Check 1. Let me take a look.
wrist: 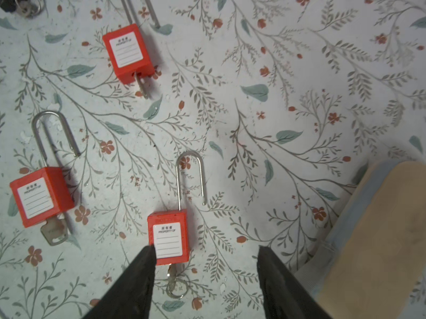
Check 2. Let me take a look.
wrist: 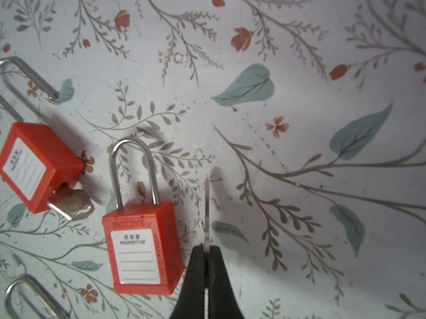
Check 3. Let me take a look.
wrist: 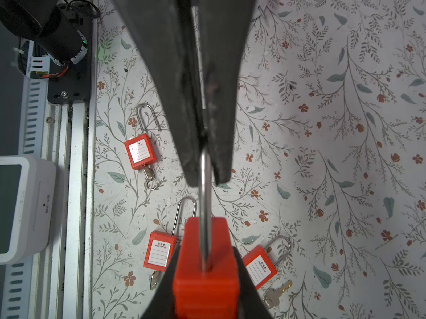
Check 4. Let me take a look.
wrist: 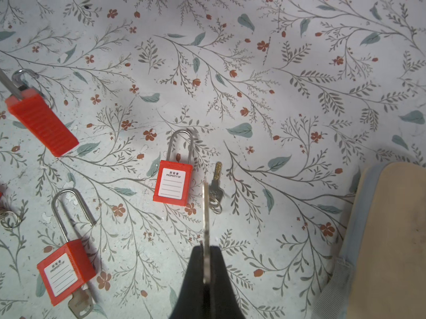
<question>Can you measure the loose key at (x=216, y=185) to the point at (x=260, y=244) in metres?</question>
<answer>0.082 m</answer>
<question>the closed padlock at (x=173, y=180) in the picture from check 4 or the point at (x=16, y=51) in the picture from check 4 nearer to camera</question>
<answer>the closed padlock at (x=173, y=180) in the picture from check 4</answer>
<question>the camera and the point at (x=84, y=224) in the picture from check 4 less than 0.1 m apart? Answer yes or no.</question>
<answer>no</answer>
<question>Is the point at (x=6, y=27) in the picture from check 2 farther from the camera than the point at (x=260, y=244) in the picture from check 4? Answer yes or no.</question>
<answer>no</answer>
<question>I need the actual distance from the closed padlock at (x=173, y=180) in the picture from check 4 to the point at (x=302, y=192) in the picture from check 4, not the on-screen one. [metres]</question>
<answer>0.157 m</answer>
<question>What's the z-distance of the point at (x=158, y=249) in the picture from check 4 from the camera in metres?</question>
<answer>0.212 m</answer>
